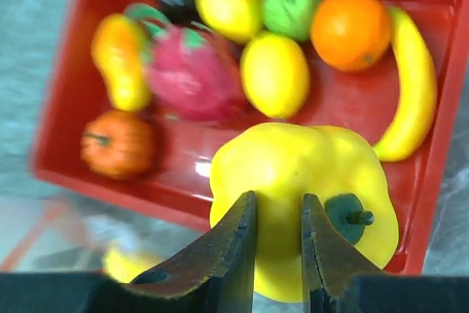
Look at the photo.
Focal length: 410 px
greater camera distance (the yellow pepper near <282, 161>, the orange): The orange
farthest of the banana near <405, 134> and the small pumpkin near <117, 145>: The small pumpkin
the small pumpkin near <117, 145> width (real): 84 mm
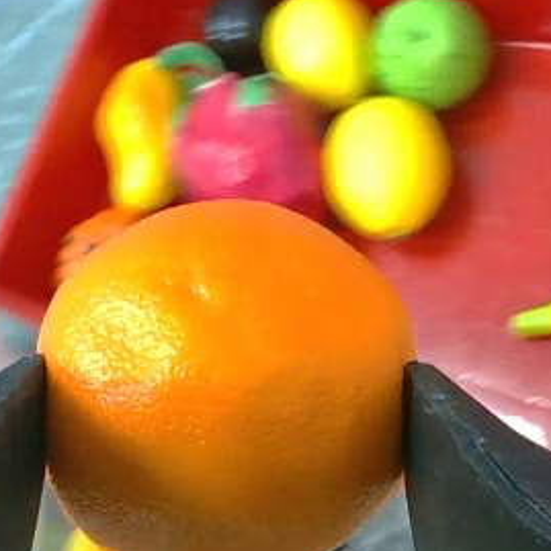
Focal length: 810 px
greater camera distance (the yellow lemon near <386, 146>, the orange near <226, 347>): The yellow lemon
the yellow lemon near <386, 146> width (real): 72 mm
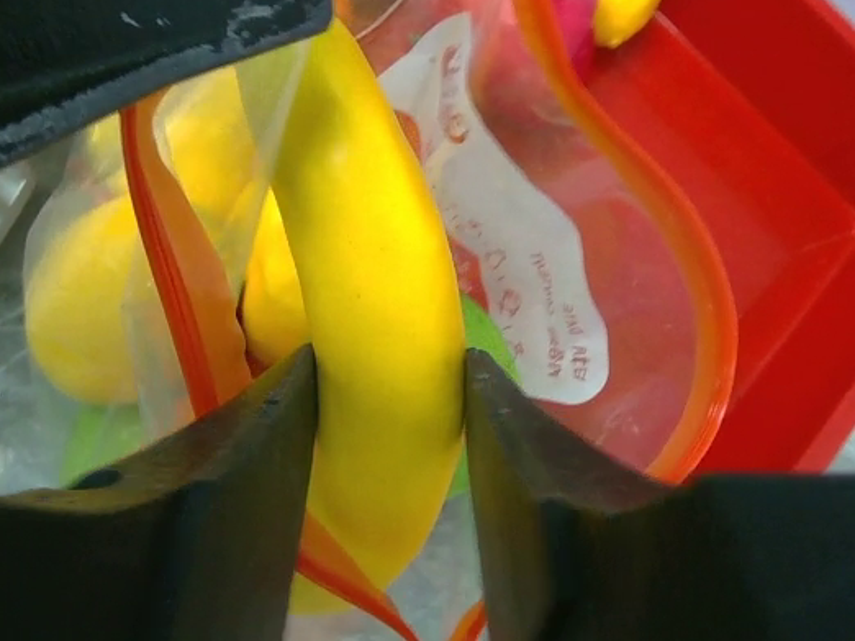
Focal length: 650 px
greater camera distance (the red tray, the banana near <357, 209>): The red tray
the banana near <357, 209> width (real): 32 mm
